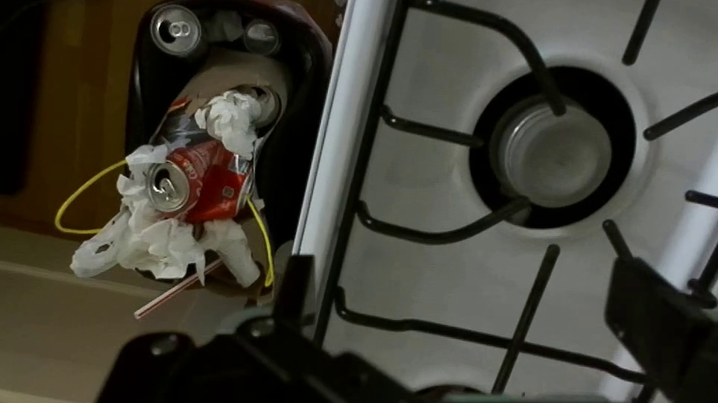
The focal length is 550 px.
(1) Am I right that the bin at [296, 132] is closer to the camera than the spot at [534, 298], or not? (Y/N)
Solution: N
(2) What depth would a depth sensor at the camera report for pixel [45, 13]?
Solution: 1140 mm
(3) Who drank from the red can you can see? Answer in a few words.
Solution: I can't tell from the photo.
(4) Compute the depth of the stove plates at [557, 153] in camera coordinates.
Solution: 319 mm
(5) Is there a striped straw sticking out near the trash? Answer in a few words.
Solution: Yes, there is.
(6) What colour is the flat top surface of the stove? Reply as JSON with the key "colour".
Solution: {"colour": "white"}
